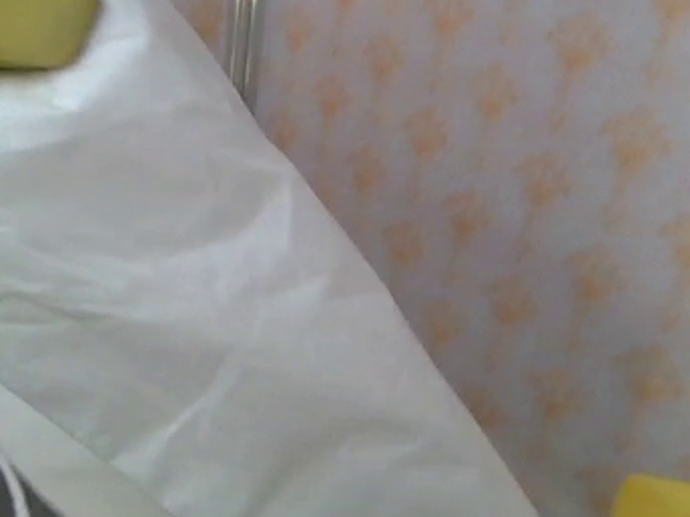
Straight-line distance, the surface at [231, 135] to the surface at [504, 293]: 65.1 cm.
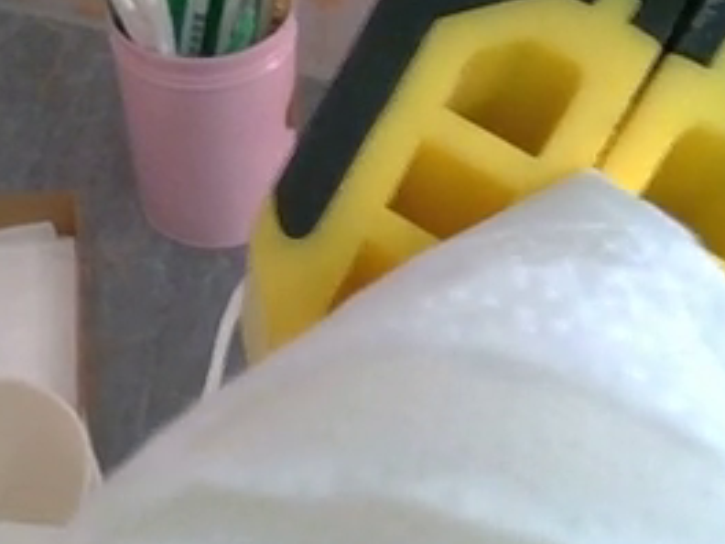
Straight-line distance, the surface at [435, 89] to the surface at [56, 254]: 58.0 cm.
